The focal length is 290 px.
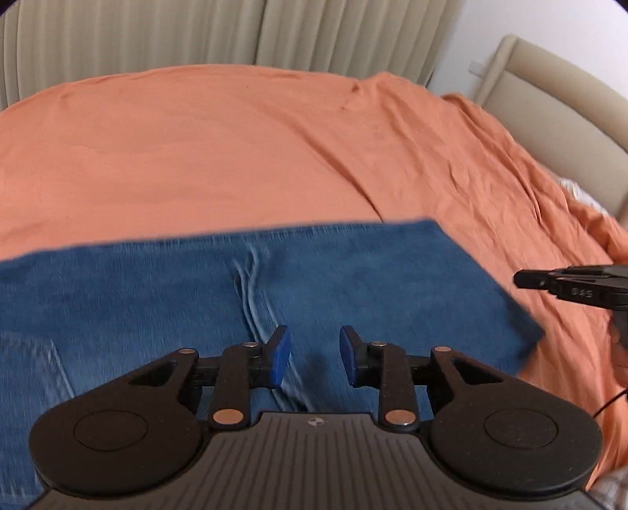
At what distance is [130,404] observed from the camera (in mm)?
57

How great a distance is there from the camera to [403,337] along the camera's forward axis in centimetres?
23.8

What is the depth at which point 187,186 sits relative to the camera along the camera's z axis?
31.4 cm

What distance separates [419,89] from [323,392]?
904mm

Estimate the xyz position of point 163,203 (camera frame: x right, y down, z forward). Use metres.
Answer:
(-0.164, -0.063, 0.283)

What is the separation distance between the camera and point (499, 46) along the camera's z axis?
1.01 m

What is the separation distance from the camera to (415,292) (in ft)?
0.91

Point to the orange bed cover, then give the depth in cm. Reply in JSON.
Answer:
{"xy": [235, 149], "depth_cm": 39.4}

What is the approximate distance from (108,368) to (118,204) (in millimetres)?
192

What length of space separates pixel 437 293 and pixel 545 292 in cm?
22.0

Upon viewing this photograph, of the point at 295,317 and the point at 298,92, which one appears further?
the point at 298,92

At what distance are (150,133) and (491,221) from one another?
56.9 cm

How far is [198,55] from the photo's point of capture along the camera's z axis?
975 mm

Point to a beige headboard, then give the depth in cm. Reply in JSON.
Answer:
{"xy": [550, 110], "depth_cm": 89.1}

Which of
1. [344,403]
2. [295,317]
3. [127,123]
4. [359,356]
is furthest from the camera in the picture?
[127,123]

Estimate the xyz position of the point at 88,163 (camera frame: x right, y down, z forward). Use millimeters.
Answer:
(-311, -135, 295)

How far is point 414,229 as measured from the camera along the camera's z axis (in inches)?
13.30

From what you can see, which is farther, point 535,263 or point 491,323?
point 535,263

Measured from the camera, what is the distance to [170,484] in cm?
3.8
